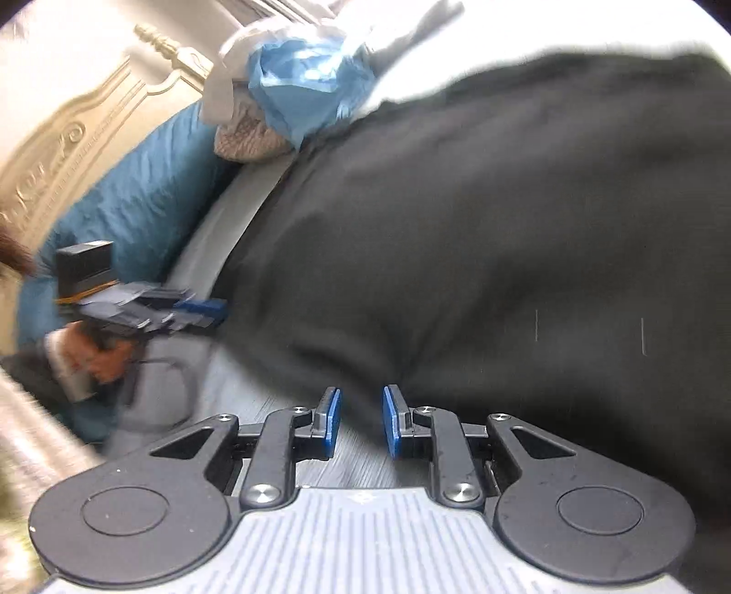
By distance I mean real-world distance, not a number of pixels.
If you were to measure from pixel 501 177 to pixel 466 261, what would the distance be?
5.6cm

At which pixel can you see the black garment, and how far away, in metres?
(502, 228), 0.158 metres

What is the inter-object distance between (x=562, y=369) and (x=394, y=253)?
126mm

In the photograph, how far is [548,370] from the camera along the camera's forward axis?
0.389 feet

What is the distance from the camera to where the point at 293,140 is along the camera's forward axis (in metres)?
0.463

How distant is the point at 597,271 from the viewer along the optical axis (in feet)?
0.370

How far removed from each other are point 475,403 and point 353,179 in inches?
8.79

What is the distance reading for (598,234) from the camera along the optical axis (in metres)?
0.117

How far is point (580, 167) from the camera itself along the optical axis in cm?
13.3

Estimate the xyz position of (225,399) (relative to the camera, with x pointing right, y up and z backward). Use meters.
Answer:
(-0.131, -0.080, -0.298)

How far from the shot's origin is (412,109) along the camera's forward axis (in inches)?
10.69

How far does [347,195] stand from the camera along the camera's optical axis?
0.921 feet

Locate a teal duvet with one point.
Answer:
[128,206]

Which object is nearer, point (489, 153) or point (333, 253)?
point (489, 153)

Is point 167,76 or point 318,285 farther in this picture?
point 167,76

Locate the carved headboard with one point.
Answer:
(68, 128)

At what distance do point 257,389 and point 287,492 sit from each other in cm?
21.7

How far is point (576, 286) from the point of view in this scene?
0.388ft

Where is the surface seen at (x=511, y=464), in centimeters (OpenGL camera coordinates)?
(3.3, -3.3, -6.6)
